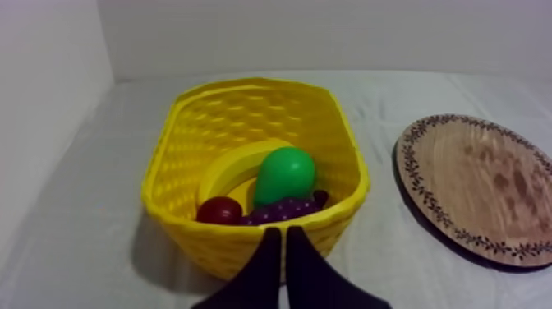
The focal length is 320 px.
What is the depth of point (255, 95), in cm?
38.3
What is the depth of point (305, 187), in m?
0.321
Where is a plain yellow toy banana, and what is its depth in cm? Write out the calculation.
Location: (232, 168)
Edge pixels: (198, 190), (279, 139)
Size in the image = √((279 − 198)² + (190 − 139)²) = 96 px
Physical size ≈ 11.9 cm
Depth = focal length × physical size / size in the image = 320 × 11.9 / 96 = 39.7 cm
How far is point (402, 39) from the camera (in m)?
0.593
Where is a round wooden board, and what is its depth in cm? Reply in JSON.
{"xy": [476, 172], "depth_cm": 37.1}
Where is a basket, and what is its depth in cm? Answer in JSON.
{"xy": [231, 112], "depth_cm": 38.9}
